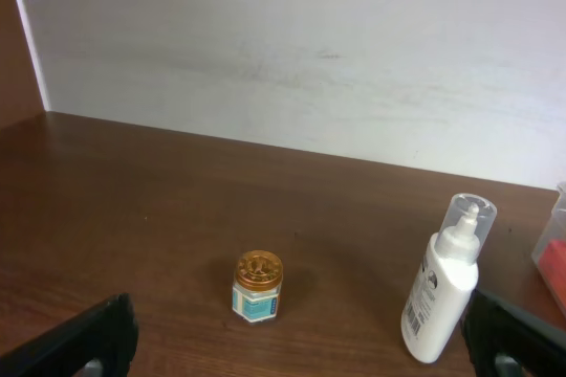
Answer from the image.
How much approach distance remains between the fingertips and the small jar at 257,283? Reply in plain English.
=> Around 13.7 centimetres forward.
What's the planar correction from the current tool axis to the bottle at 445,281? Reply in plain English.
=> The sideways and vertical offset from the gripper's axis to the bottle at 445,281 is 9.8 centimetres to the right and 8.6 centimetres down.
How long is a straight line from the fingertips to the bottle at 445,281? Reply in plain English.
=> roughly 17.0 centimetres
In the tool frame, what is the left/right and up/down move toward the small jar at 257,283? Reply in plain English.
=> It's 3.6 centimetres to the left and 11.2 centimetres down.
